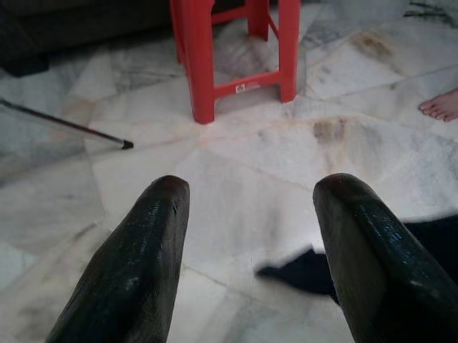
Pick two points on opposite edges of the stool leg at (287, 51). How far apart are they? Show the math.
Actual span ≈ 5.3 cm
Opposite edges: (279, 51), (298, 51)
Apparent span = 298 − 279 = 19 px
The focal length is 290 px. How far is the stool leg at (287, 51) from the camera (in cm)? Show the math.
Depth = focal length × actual span ÷ apparent span = 290 × 5.3 ÷ 19 = 80.9 cm
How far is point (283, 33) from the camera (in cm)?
74.3
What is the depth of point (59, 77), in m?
1.044
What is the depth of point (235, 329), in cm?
66.4
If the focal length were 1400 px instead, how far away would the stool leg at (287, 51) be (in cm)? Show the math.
Depth = focal length × actual span ÷ apparent span = 1400 × 5.3 ÷ 19 = 390.5 cm
